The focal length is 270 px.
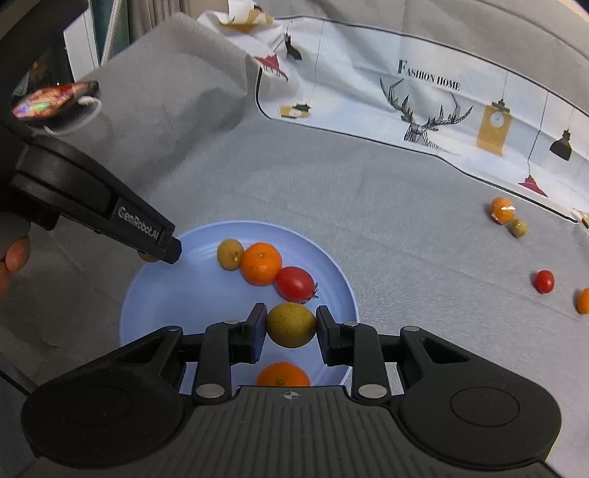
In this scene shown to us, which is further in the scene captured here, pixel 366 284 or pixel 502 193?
pixel 502 193

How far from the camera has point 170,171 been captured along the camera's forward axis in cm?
32.6

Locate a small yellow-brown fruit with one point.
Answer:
(229, 254)

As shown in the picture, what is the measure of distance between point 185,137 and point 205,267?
18.6 cm

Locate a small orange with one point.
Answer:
[584, 301]

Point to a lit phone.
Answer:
(55,99)

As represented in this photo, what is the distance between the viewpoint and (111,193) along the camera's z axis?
96mm

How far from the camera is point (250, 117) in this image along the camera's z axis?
1.423 feet

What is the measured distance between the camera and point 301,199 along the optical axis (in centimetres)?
32.7

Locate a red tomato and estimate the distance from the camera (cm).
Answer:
(295,284), 22.8 cm

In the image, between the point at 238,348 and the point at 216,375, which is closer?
the point at 216,375

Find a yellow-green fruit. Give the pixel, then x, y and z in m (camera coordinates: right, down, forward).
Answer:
(291,330), at (-0.001, 0.039, 0.125)

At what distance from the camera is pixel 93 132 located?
204 mm

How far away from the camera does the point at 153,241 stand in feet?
0.399

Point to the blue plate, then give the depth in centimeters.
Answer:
[155, 294], 22.7 centimeters

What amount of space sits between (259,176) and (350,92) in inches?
11.60

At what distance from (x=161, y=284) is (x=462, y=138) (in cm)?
55.2

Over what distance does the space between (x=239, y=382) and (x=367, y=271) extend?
160 millimetres

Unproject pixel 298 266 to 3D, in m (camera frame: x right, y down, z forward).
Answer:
(0.005, 0.018, 0.254)

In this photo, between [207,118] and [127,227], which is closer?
[127,227]

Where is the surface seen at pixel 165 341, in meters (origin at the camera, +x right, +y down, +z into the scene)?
(-0.041, 0.031, 0.079)

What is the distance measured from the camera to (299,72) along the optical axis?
47.6 centimetres

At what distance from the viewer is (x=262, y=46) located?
397 millimetres
